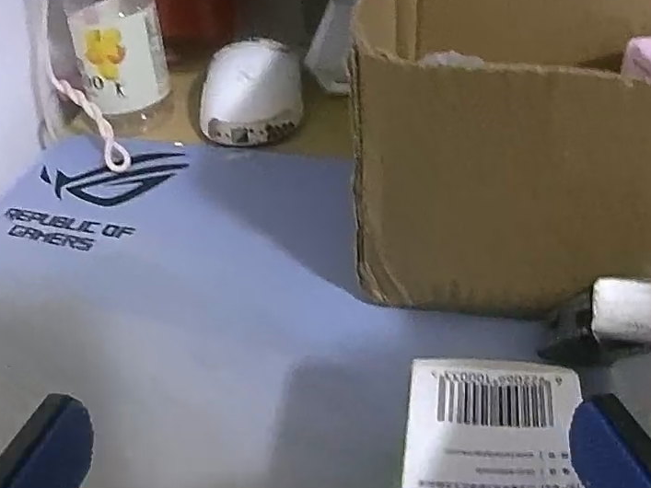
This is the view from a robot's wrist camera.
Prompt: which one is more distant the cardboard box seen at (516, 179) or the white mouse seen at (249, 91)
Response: My answer is the white mouse.

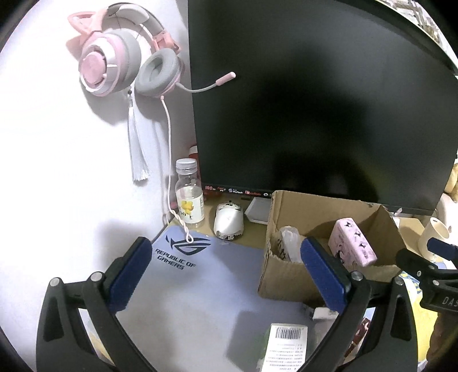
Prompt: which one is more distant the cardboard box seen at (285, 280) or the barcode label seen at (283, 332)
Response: My answer is the cardboard box.

